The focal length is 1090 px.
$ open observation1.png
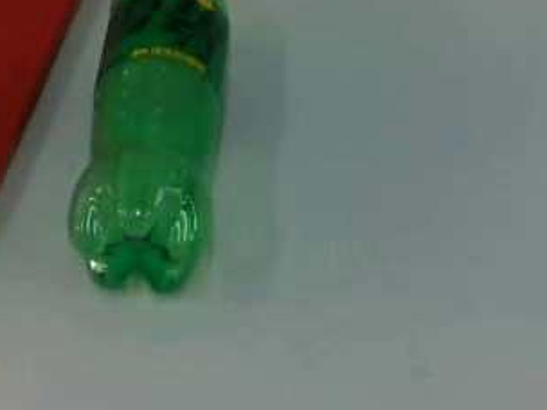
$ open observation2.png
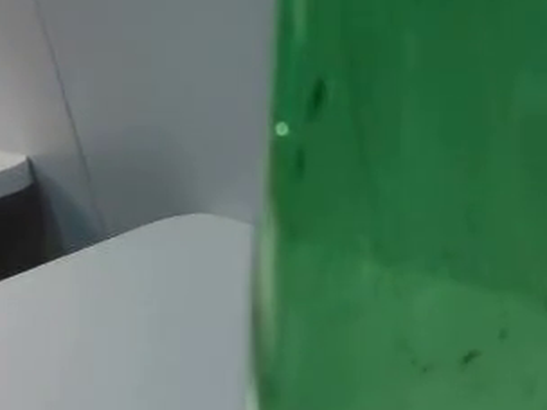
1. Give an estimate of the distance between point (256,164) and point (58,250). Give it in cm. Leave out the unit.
41.4
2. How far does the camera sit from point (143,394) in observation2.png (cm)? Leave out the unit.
51.7
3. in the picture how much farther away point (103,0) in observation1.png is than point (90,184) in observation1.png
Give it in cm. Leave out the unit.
15.5
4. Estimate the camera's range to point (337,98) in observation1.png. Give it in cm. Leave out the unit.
57.4
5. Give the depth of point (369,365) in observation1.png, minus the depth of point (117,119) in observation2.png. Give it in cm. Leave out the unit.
-40.5
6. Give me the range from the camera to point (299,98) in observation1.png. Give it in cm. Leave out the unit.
57.4
